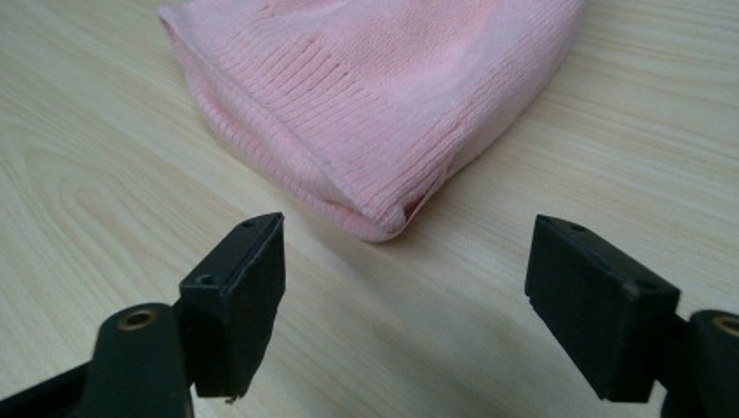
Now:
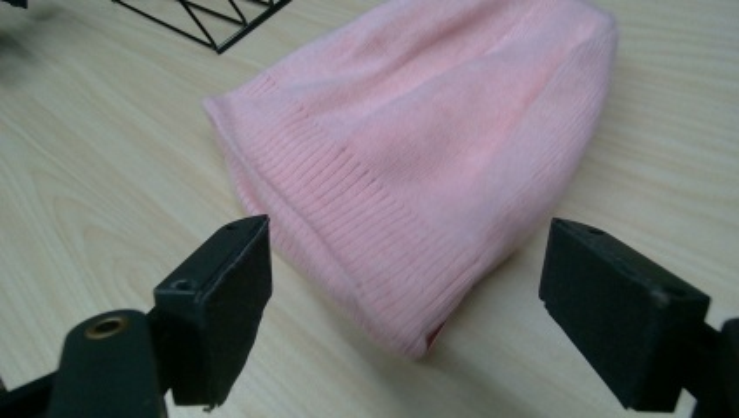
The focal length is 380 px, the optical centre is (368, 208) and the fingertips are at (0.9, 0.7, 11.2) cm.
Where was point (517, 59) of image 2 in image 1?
out of view
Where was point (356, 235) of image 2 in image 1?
[327, 125]
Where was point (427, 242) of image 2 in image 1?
[404, 121]
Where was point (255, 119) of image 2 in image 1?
[216, 21]
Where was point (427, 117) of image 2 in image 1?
[403, 5]
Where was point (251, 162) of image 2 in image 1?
[211, 60]
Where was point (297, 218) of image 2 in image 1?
[260, 110]
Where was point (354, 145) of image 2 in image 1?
[324, 35]
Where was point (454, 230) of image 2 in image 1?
[432, 106]
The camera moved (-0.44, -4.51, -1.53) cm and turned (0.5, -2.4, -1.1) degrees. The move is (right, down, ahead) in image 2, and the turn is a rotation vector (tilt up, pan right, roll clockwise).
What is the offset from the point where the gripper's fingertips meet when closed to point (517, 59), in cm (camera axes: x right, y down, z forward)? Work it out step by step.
Same point in image 1: out of view, so can't triangulate
Depth by eye ≈ 19.2 cm
Right of the camera = (x - centre x) × depth / focal length = (517 - 368) × 19.2 / 380 = 7.5 cm
Down from the camera = (y - centre y) × depth / focal length = (59 - 208) × 19.2 / 380 = -7.5 cm
From the fingertips = (right, down, depth) - fingertips = (7.5, -7.5, 19.2) - (0.9, 0.7, 11.2) = (6.6, -8.2, 8.0) cm
Between the fingers? no
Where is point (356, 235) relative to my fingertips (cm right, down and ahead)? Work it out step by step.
Same point in image 1: (327, 125)
Lens distortion: small
Corrected for the turn = (327, 125) rotated by (-0.5, 2.4, 1.1) degrees = (345, 128)
Shift in y = 128 - 235 = -107 px
Pixels from centre = 128 - 208 = -80 px
Depth = (focal length × move down - pixels from centre × move ahead) / shift = (380 × (-4.51) - (-80) × (-1.53)) / (-107) = (-1713.8 - 122.4) / (-107) = -1836.2 / (-107) = 17.2 cm
Right of the camera = (x - centre x) × depth / focal length = (356 - 368) × 17.2 / 380 = -0.5 cm
Down from the camera = (y - centre y) × depth / focal length = (235 - 208) × 17.2 / 380 = 1.2 cm
From the fingertips = (right, down, depth) - fingertips = (-0.5, 1.2, 17.2) - (0.9, 0.7, 11.2) = (-1.4, 0.5, 6.0) cm
Between the fingers? no
